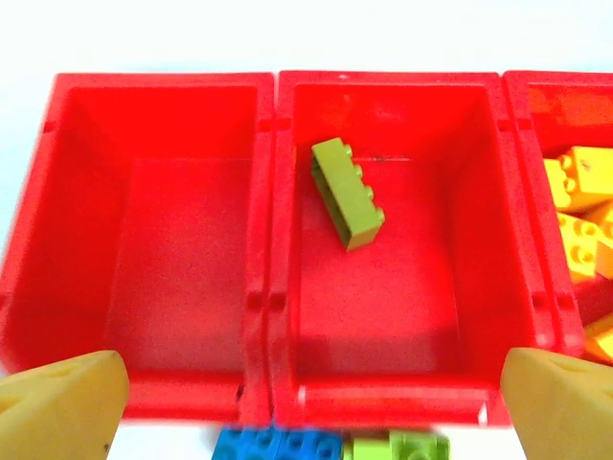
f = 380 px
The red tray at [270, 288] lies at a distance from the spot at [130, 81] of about 137mm.
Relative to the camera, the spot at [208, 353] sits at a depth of 228mm.
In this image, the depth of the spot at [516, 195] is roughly 177mm.
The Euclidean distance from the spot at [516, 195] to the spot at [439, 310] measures 89mm.
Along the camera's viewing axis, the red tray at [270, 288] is 163mm out.
